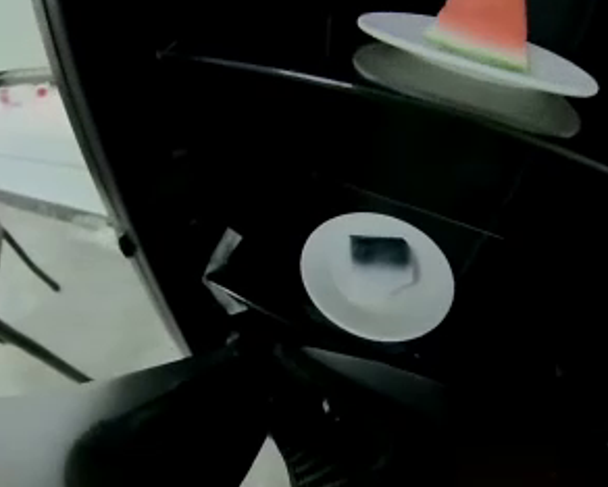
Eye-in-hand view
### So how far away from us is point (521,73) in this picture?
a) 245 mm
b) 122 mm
b

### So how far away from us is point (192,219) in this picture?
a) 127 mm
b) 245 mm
b

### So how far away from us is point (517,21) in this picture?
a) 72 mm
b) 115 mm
b

